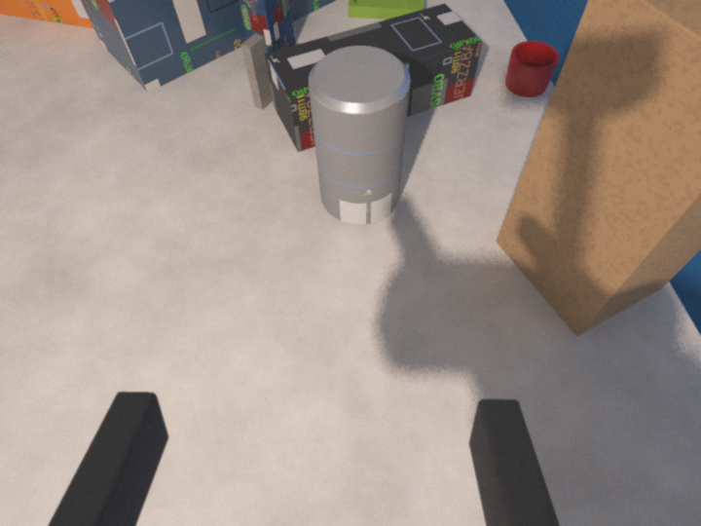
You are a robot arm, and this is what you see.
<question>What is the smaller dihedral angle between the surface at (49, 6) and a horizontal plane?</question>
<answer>around 90 deg</answer>
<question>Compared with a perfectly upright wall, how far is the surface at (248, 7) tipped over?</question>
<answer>around 0 deg</answer>
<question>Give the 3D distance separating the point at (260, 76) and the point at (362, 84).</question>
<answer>around 17.8 cm</answer>
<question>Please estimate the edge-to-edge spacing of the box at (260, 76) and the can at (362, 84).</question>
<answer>around 11.0 cm</answer>
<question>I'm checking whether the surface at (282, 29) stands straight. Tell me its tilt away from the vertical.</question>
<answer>around 0 deg</answer>
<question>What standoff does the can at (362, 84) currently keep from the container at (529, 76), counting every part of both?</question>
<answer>around 16.3 cm</answer>
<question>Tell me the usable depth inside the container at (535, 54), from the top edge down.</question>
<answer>around 2.6 cm</answer>
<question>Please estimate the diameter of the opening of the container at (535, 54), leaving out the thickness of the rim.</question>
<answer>around 3.7 cm</answer>
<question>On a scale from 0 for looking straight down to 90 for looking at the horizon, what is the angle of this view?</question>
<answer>around 33 deg</answer>
